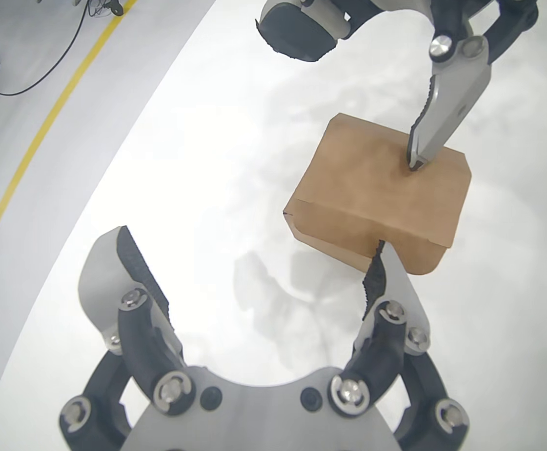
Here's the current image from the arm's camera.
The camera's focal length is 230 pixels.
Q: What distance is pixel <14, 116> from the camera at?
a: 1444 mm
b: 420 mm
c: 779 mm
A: a
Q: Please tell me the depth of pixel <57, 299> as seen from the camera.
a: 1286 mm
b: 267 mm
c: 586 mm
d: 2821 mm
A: b
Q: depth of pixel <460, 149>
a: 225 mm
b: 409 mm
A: a
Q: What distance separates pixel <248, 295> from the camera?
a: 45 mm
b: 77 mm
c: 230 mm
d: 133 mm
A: c
